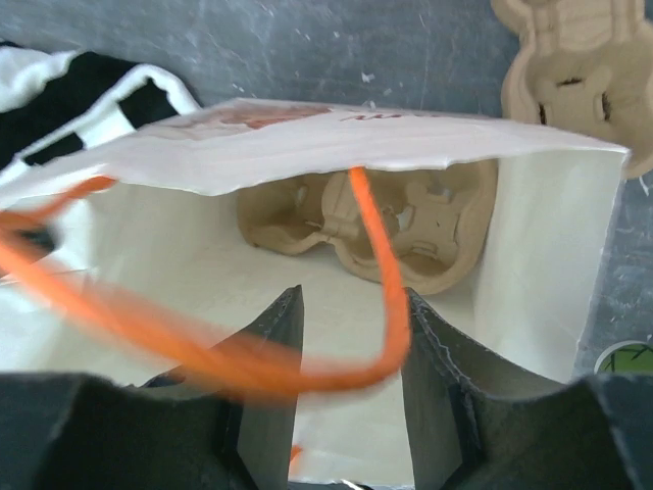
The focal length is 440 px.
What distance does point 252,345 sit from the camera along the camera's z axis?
0.094 meters

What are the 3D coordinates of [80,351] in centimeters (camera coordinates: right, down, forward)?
(-11.9, 5.2, 22.0)

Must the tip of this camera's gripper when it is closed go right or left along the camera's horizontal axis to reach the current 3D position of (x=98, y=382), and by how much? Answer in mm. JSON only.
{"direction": "left", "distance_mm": 27}

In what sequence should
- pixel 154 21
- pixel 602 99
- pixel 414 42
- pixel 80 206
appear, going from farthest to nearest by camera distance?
pixel 154 21 → pixel 414 42 → pixel 602 99 → pixel 80 206

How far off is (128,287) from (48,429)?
0.760 feet

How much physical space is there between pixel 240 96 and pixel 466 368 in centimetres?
38.8

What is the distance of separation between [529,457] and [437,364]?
38 millimetres

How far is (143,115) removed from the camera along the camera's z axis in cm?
43.2

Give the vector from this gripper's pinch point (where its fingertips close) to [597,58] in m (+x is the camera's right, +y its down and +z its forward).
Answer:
(0.180, -0.146, 0.142)

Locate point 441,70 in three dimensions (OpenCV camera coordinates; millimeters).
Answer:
(98, -149, 371)

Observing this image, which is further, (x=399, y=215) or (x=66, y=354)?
(x=399, y=215)

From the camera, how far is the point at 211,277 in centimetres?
30.5

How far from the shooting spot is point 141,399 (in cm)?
4.2

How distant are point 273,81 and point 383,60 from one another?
3.98 inches

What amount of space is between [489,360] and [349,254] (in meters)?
0.247

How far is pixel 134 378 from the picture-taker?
0.231 metres

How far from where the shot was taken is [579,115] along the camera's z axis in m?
0.321

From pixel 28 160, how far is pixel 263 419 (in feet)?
1.587

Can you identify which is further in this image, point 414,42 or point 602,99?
point 414,42

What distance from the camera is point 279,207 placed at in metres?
0.365

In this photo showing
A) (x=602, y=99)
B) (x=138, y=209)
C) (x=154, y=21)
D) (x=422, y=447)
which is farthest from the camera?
(x=154, y=21)

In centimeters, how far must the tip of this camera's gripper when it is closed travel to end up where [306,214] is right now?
22.7

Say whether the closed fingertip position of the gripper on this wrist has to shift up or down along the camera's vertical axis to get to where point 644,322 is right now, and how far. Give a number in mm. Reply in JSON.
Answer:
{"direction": "down", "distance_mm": 49}

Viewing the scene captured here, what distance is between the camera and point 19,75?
0.431 metres

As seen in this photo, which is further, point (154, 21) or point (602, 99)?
point (154, 21)

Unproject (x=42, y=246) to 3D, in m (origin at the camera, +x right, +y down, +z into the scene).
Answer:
(-0.120, 0.001, 0.193)

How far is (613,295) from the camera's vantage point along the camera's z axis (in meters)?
0.361
